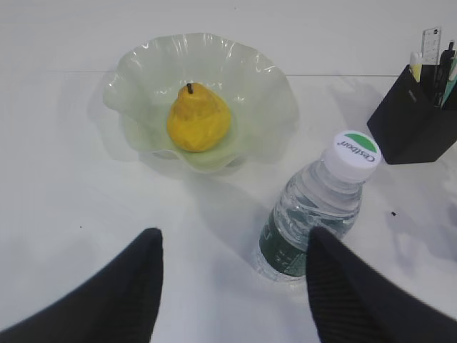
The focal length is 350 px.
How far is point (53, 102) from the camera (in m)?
0.43
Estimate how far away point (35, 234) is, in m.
0.33
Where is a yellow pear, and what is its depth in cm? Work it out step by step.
Pixel: (198, 121)
Edges: (180, 148), (214, 93)
Apparent span = √((214 − 180)² + (148 − 93)²) = 65 px
Actual span ≈ 7.1 cm
Distance from the camera = focal length × actual span / apparent span = 350 × 7.1 / 65 = 38.2 cm
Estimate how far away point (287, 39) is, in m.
0.58
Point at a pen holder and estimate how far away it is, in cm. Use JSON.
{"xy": [413, 131], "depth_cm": 40.7}
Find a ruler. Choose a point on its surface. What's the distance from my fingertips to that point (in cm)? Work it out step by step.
Where the fingertips would meet: pixel (236, 263), depth ≈ 12.0 cm
Ruler: pixel (430, 35), depth ≈ 40.1 cm
Ahead = object depth − fingertip depth = 40.1 − 12.0 = 28.1 cm
Right of the fingertips ≈ 22.6 cm
Down from the fingertips ≈ -17.6 cm
Total distance = √(ahead² + right² + down²) = √(28.1² + 22.6² + (-17.6)²) = 40.1 cm
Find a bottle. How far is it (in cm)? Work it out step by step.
Pixel: (323, 194)
Edges: (285, 188), (351, 225)
Apparent span = √((351 − 285)² + (225 − 188)²) = 76 px
Actual span ≈ 5.5 cm
Distance from the camera = focal length × actual span / apparent span = 350 × 5.5 / 76 = 25.3 cm
